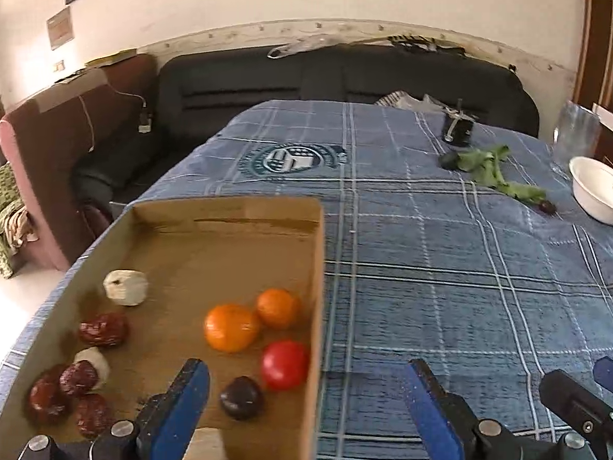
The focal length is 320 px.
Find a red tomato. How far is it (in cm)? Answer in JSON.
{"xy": [285, 366], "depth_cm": 17.7}
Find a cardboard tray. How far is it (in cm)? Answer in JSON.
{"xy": [316, 302], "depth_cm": 20.7}
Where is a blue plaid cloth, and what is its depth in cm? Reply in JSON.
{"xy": [463, 266], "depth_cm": 27.3}
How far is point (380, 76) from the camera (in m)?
1.089
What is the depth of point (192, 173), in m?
0.398
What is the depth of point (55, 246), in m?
1.172
